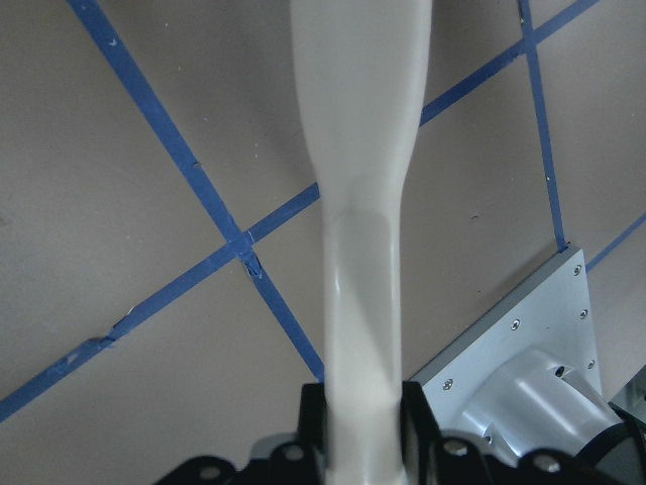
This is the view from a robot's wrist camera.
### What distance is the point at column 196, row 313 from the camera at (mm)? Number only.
271

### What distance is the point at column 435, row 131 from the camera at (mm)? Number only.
312

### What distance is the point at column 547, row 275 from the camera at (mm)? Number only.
422

